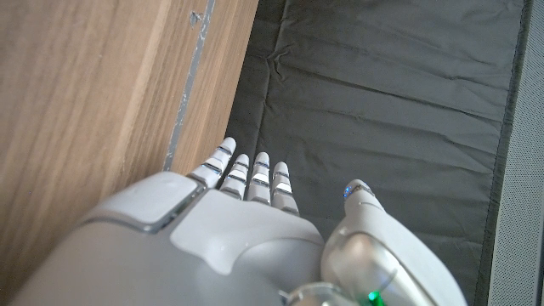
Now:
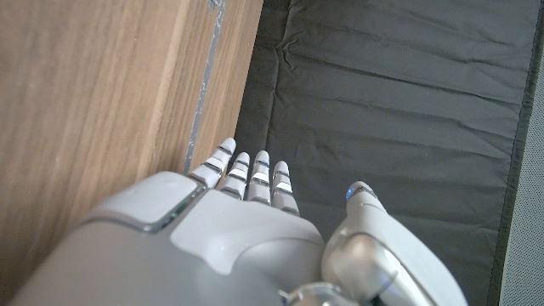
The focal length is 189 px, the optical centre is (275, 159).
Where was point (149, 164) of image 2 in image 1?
[117, 178]
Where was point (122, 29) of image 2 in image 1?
[84, 46]
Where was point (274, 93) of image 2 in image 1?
[264, 102]
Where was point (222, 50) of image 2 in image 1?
[207, 62]
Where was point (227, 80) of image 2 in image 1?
[213, 90]
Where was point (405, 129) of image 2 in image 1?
[392, 142]
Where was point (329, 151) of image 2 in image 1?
[318, 162]
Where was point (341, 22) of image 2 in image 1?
[331, 36]
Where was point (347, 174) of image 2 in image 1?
[335, 185]
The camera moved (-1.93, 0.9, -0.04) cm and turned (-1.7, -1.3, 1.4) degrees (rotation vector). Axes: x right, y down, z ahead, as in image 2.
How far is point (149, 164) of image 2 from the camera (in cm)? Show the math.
In image 1: (117, 178)
Lens distortion: small
With the camera's turn undone = (117, 178) rotated by (1.7, 1.3, -1.4) degrees = (125, 176)
Disparity in x = 125 - 149 = -24 px
Pixels from centre = 125 - 275 = -150 px
Depth = (focal length * move right - pixels from centre * move ahead) / disparity = (189 * (-1.93) - (-150) * (-0.04)) / (-24) = (-364.77 - 6) / (-24) = -370.77 / (-24) = 15.4 cm
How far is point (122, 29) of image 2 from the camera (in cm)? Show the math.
In image 1: (84, 46)
Lens distortion: small, but non-square pixels can throw off triangulation
Estimated depth ~ 10.6 cm
